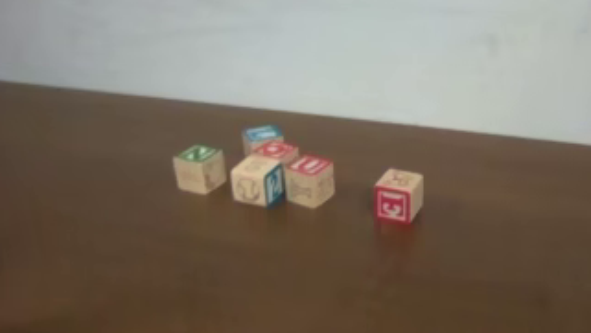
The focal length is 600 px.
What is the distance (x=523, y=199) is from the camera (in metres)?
0.484

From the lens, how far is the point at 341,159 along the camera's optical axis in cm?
57.9

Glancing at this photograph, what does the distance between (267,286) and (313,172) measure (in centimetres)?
12.0

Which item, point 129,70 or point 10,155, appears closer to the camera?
point 10,155

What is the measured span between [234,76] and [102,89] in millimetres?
188

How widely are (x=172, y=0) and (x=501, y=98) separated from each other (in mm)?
375

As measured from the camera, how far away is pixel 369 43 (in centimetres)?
62.2

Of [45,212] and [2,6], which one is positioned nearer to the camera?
[45,212]

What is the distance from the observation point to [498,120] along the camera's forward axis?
0.601 meters

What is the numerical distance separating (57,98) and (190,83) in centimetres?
17.0

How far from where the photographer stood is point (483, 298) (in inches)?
14.71

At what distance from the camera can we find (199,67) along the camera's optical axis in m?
0.720

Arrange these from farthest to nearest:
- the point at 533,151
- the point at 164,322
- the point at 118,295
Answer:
the point at 533,151
the point at 118,295
the point at 164,322

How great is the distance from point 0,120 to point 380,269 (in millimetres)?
505

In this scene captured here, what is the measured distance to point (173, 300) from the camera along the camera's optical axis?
403mm

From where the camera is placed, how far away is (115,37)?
0.749 meters

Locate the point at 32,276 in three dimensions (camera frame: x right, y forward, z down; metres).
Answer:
(-0.176, 0.443, 0.076)

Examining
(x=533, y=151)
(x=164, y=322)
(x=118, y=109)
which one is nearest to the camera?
(x=164, y=322)

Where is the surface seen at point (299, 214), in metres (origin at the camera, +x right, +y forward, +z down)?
(0.005, 0.491, 0.039)

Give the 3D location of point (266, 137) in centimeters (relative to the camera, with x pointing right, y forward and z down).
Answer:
(-2.4, 56.1, -2.7)

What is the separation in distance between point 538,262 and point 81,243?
0.337 m

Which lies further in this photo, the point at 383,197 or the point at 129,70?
the point at 129,70

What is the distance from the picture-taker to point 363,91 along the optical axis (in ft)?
2.129
